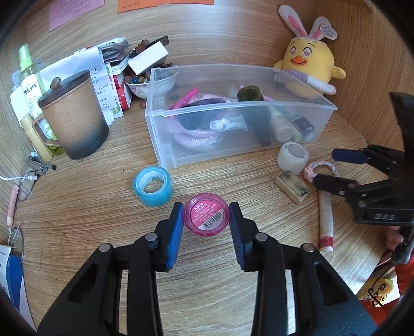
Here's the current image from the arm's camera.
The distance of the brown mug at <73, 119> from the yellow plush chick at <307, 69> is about 0.452m.
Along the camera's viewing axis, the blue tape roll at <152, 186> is 0.165m out.
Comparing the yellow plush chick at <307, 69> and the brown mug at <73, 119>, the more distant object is the yellow plush chick.
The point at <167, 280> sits 0.105m from the camera.
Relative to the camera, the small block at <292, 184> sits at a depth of 0.156m.
